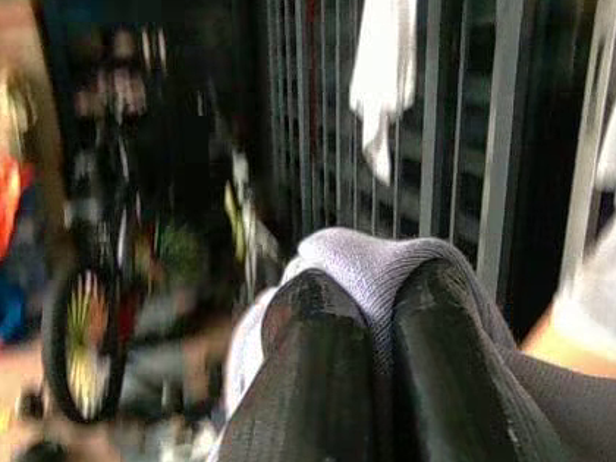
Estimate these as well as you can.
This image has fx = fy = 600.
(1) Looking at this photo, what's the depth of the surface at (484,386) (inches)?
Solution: 2.4 inches
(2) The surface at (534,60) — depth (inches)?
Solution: 36.2 inches
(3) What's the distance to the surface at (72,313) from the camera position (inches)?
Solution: 46.7 inches
